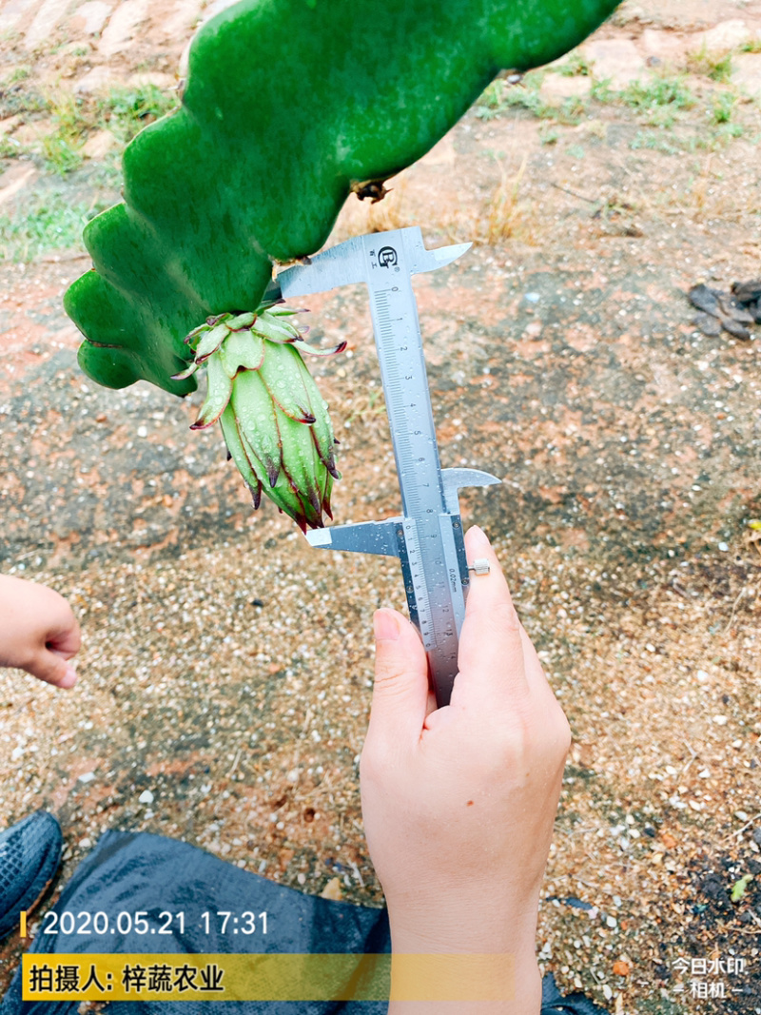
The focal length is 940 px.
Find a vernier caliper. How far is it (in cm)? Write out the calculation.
Position in the image: (408, 434)
Opposite edges: (371, 235), (449, 697)
Span in pixels = √((449 - 371)² + (697 - 235)²) = 469 px
True span ≈ 15.8 cm
Depth = focal length · true span / span in pixels = 940 · 15.8 / 469 = 31.7 cm
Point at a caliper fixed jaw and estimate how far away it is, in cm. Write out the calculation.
Position in the image: (354, 266)
Opposite edges: (267, 286), (472, 243)
Span in pixels = √((472 - 267)² + (286 - 243)²) = 209 px
True span ≈ 6.6 cm
Depth = focal length · true span / span in pixels = 940 · 6.6 / 209 = 29.7 cm
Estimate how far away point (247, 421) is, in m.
0.265
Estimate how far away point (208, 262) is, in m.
0.279
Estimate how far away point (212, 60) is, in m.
0.244
